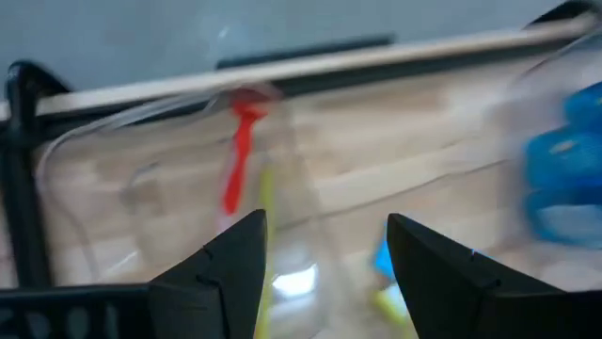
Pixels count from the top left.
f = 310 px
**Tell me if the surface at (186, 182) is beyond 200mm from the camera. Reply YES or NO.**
YES

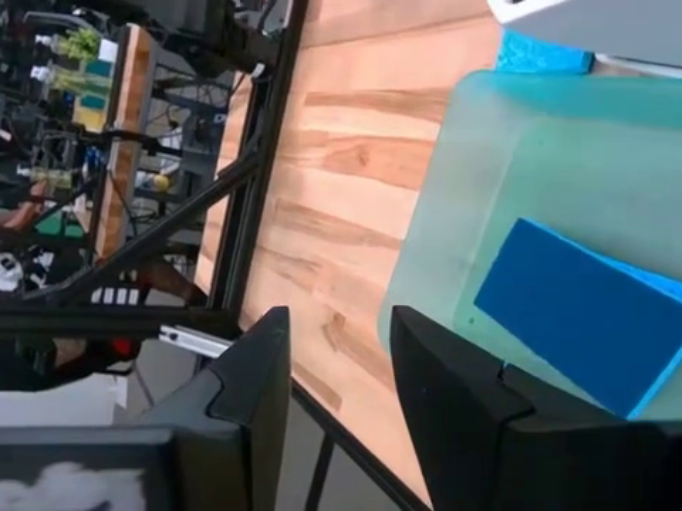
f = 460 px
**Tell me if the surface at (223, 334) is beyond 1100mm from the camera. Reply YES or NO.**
NO

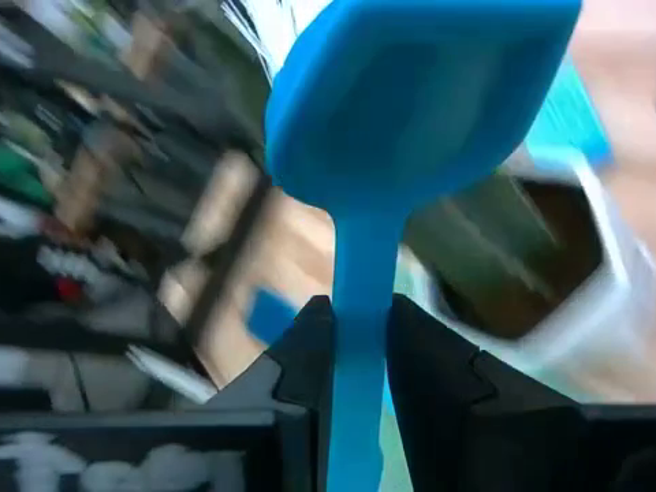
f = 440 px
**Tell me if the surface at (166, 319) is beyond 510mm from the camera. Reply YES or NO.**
YES

